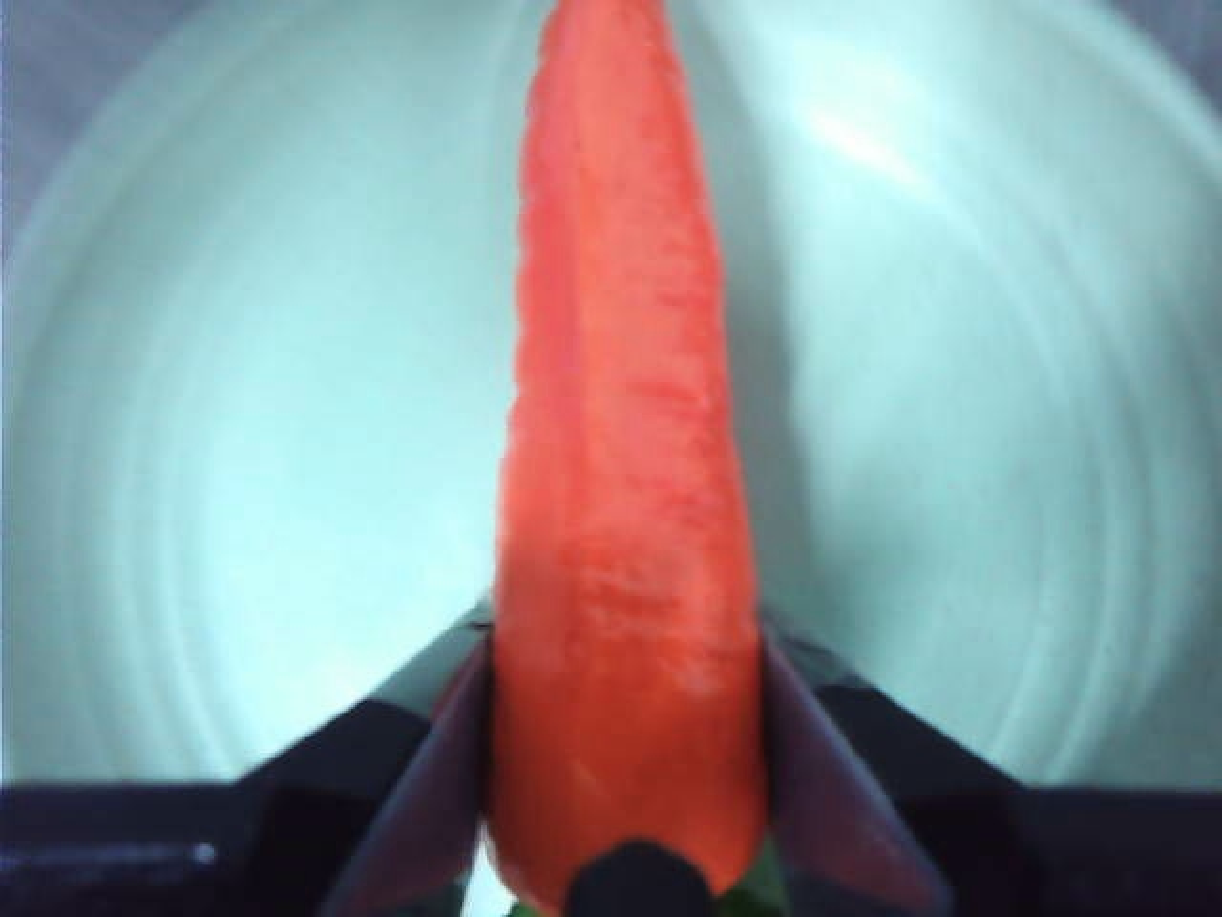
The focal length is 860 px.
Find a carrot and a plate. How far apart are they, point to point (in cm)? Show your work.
Carrot: at (621, 478), depth ~ 10.5 cm
Plate: at (230, 442), depth ~ 15.5 cm
Gap across the image ~ 7.1 cm
Depth gap = 15.5 - 10.5 = 5.0 cm
Distance = sqrt(gap across the image**2 + depth gap**2) = sqrt(7.1**2 + 5.0**2) = 8.7 cm
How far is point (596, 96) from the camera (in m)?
0.119
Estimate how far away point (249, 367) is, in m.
0.155
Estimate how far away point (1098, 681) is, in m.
0.129
